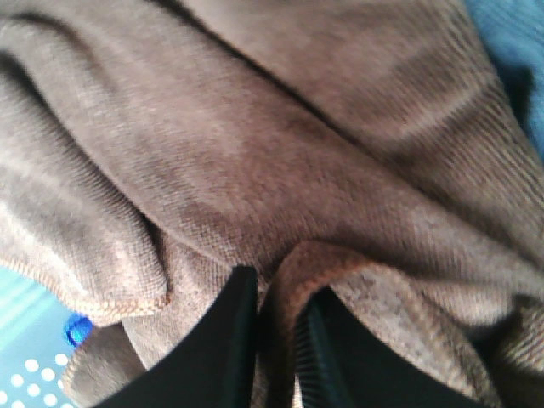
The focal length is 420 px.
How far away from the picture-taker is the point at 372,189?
4.34 inches

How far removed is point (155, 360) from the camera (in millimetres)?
179

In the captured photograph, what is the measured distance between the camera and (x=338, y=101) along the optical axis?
0.107 metres

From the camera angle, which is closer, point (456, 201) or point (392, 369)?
point (392, 369)

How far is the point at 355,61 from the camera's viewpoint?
10.2 centimetres

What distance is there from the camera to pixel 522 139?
105 mm

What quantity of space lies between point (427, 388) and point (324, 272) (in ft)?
0.115

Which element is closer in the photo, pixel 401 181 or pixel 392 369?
pixel 392 369

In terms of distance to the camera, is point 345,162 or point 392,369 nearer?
point 392,369

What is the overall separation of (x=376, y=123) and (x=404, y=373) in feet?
0.196

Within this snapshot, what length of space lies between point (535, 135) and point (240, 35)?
0.079 m

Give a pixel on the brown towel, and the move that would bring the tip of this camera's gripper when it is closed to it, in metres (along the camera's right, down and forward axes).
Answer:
(280, 162), offset (0.003, -0.038, -0.006)

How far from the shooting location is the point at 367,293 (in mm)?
103

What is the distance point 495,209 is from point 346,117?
4.5 centimetres

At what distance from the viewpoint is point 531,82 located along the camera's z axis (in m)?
0.102

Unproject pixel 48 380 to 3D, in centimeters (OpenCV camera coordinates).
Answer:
(-12.1, 10.7, 23.2)

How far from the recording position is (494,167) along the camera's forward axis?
10.6 centimetres

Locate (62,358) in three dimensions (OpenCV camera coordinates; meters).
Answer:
(-0.118, 0.098, 0.240)
